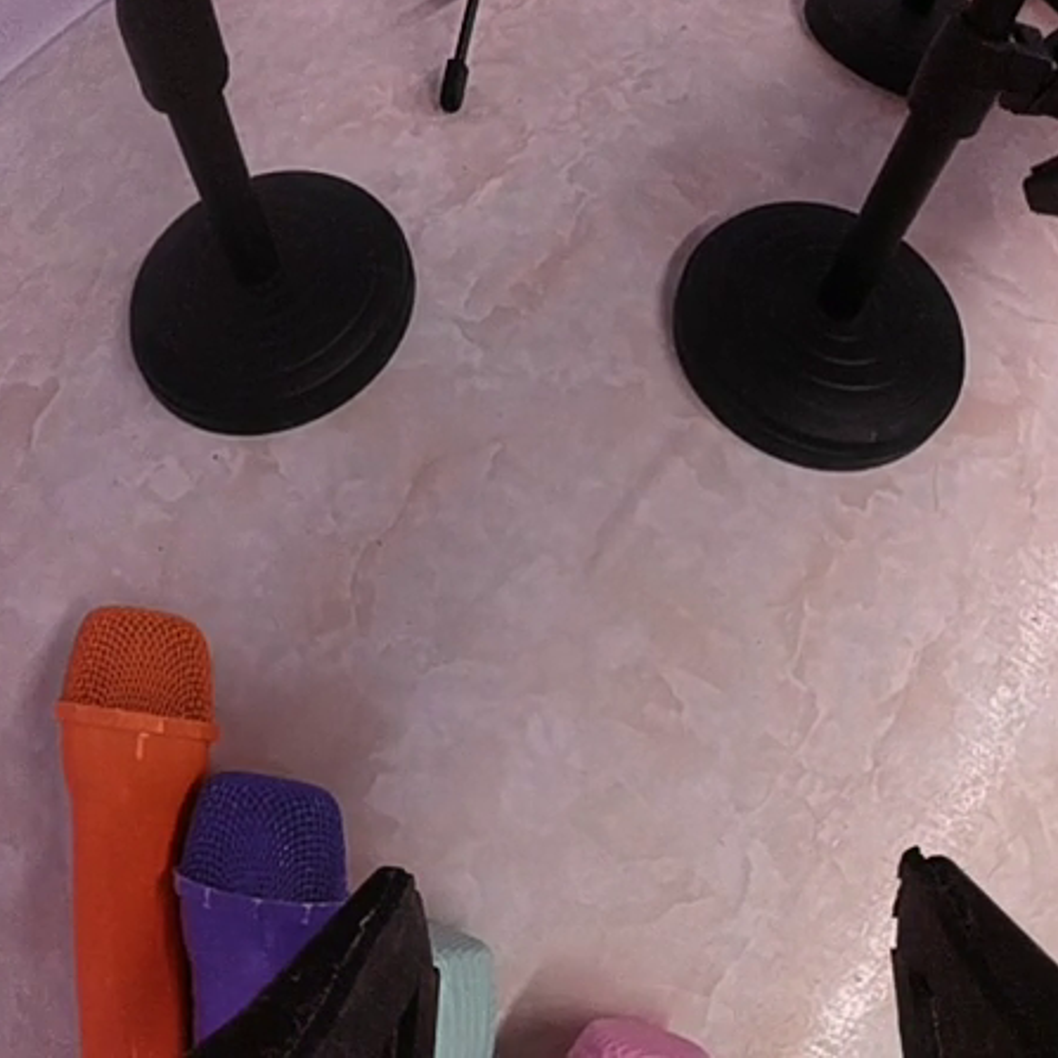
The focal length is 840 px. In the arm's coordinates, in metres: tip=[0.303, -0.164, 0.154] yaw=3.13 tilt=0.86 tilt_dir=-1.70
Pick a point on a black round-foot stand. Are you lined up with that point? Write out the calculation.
Black round-foot stand: at (263, 358)
Going straight down, the gripper lands at: (599, 861)
Gap right in the picture ≈ -0.115 m
Gap up in the picture ≈ 0.155 m
Picture right, in the arm's axes = (cos(yaw), sin(yaw)) = (cos(3.13), sin(3.13)) = (-1.000, 0.012)
Picture up, in the arm's axes = (-sin(yaw), cos(yaw)) = (-0.012, -1.000)
Move = gap right × picture right + gap up × picture up = -0.115 × (-1.000, 0.012) + 0.155 × (-0.012, -1.000) = (0.113, -0.156) m
New position = tip + move = (0.303, -0.164) + (0.113, -0.156) = (0.416, -0.320) m
Length of the move = √(0.113² + (-0.156)²) = 0.193 m
Lined up (within 0.02 m)? 0.193 ≥ 0.02, so no
